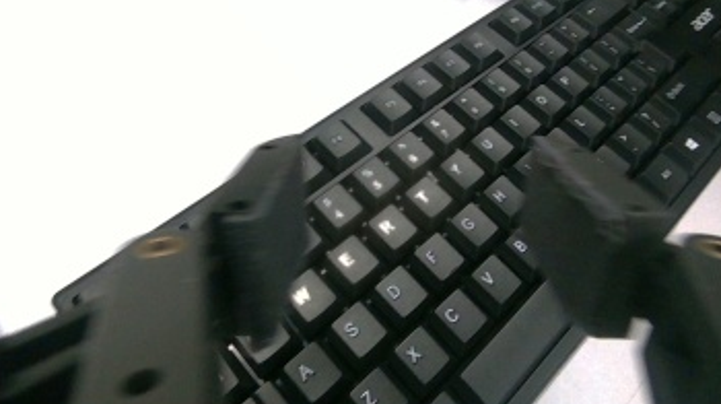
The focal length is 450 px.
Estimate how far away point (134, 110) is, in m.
0.197
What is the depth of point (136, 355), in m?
0.056
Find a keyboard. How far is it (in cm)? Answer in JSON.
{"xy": [425, 341], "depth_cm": 14.3}
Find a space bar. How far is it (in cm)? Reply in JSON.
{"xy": [495, 372], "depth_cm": 14.3}
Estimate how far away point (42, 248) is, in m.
0.164
